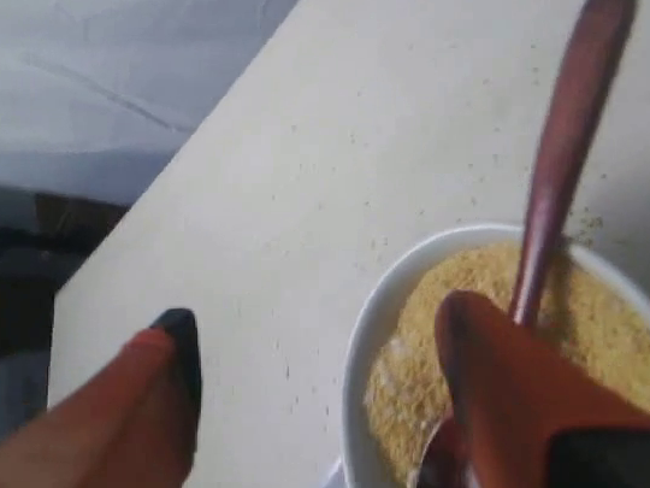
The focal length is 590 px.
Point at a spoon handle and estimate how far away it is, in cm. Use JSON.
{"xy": [566, 128], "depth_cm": 15.1}
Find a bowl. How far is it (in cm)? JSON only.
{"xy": [370, 333], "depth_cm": 21.2}
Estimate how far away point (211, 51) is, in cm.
60.2
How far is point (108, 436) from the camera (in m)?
0.074
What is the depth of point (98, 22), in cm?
55.3
